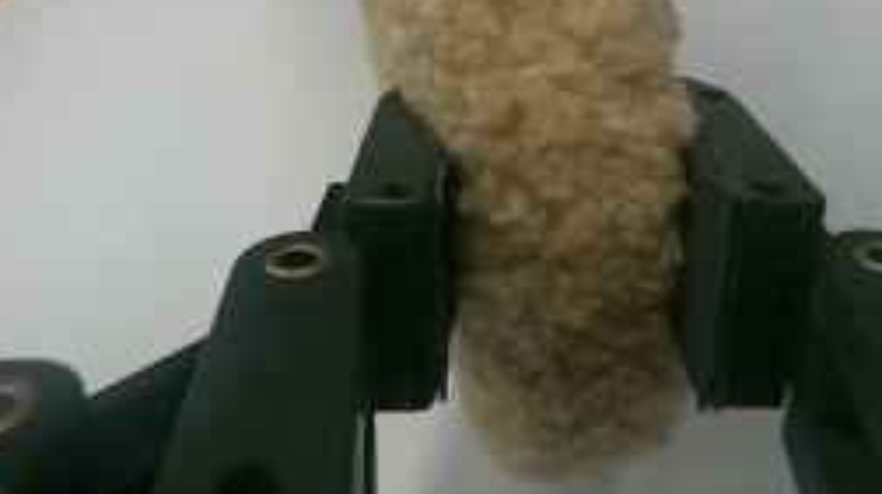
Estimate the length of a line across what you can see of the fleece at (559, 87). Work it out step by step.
Real size: about 3.1 cm
Edges: (429, 118), (671, 61)
Size in the image = sqrt((671 - 429)^2 + (118 - 61)^2) = 249 px
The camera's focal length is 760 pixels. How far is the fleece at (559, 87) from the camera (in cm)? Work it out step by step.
Distance = focal length * real size / size in the image = 760 * 3.1 / 249 = 9.5 cm
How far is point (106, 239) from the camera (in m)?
0.262
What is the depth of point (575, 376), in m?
0.102
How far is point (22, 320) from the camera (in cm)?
25.3
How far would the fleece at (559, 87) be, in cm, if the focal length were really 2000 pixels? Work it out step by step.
Distance = focal length * real size / size in the image = 2000 * 3.1 / 249 = 24.9 cm
